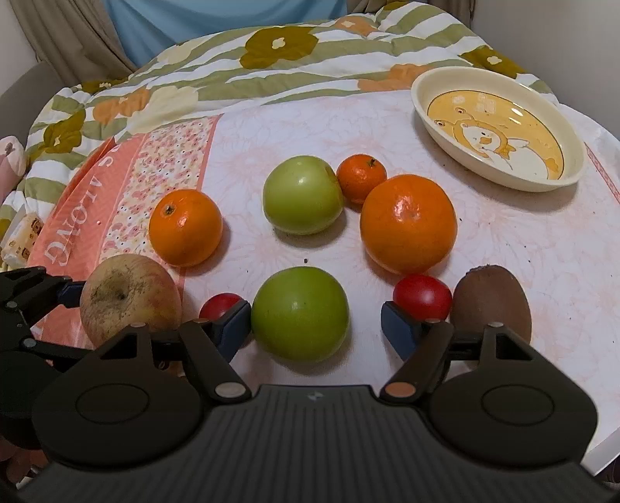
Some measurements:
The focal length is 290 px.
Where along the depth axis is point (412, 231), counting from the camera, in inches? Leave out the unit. 6.0
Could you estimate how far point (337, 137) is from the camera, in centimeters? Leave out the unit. 26.4
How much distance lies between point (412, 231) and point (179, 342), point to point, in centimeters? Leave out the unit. 12.7
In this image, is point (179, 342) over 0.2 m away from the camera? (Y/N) N.
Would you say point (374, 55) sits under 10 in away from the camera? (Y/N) N.
